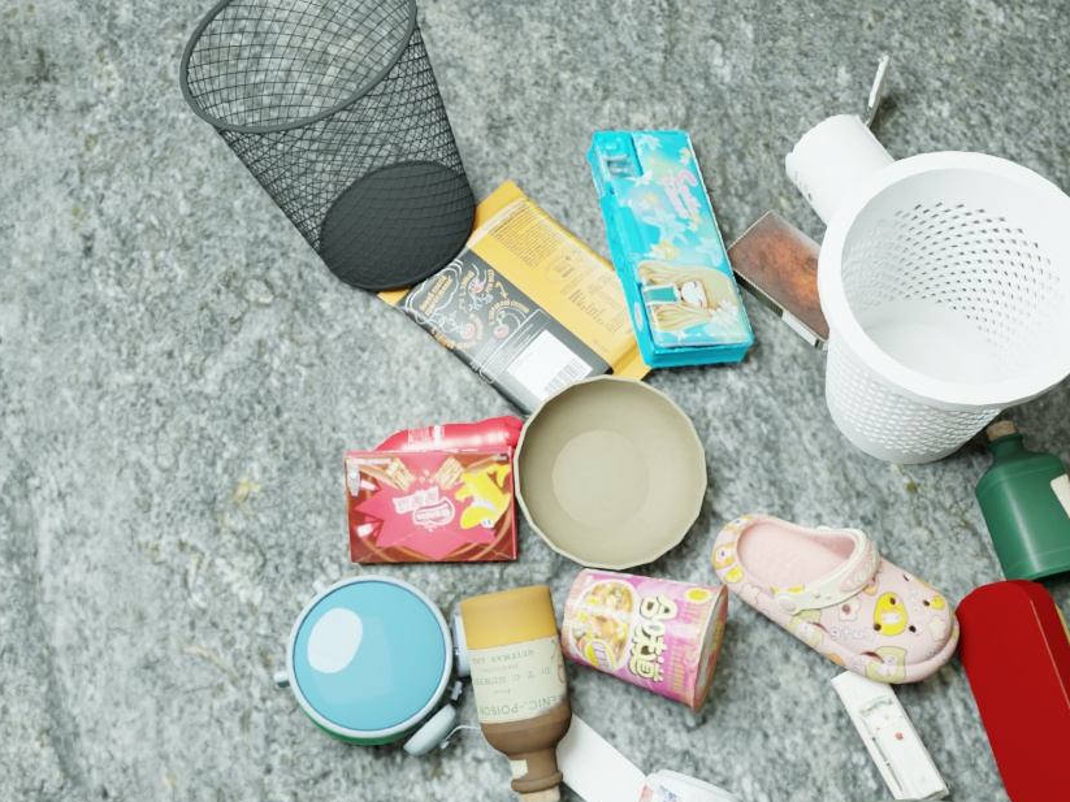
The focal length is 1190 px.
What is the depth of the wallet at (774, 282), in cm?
102.9
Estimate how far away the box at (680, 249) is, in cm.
101.6
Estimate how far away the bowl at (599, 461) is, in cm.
94.6
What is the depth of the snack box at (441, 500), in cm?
94.8
